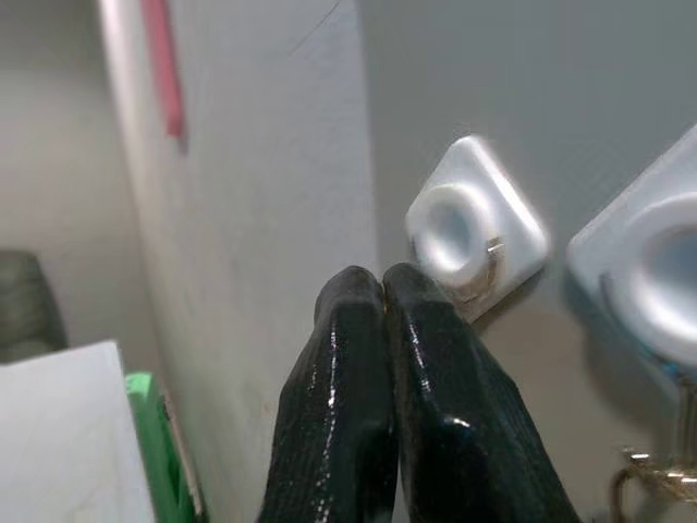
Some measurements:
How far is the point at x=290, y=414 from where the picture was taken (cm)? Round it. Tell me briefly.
Estimated at 6 cm.
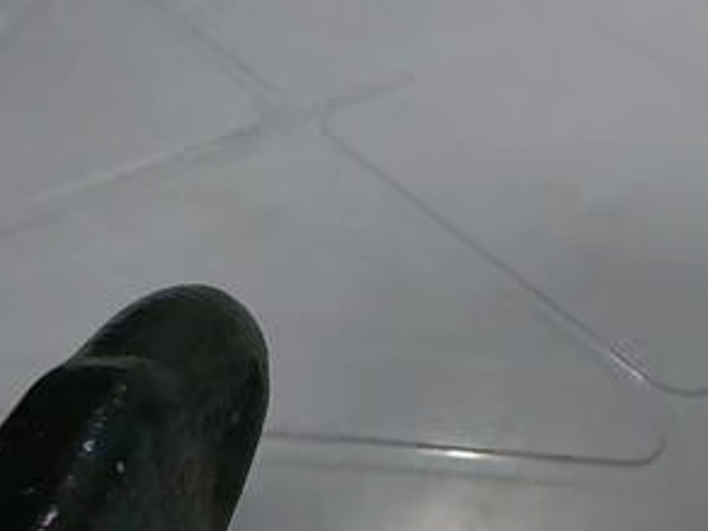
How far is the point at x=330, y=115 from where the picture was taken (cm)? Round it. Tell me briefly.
Estimated at 23 cm.
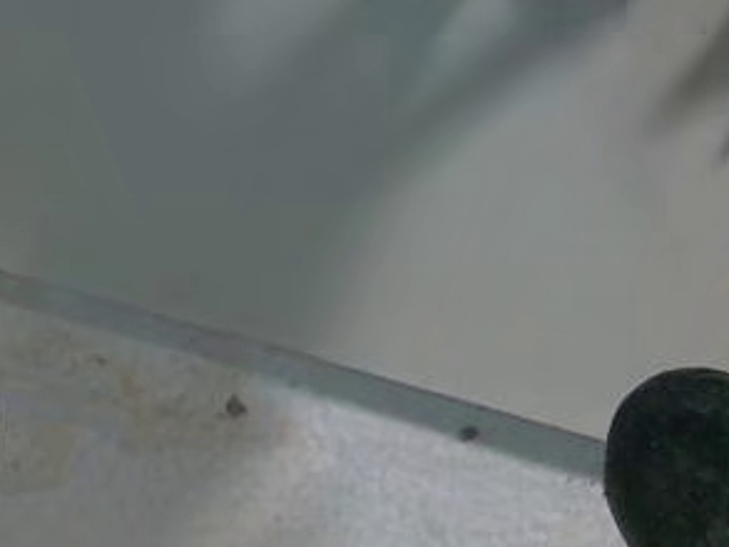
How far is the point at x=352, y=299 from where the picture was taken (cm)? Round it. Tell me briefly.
Estimated at 21 cm.
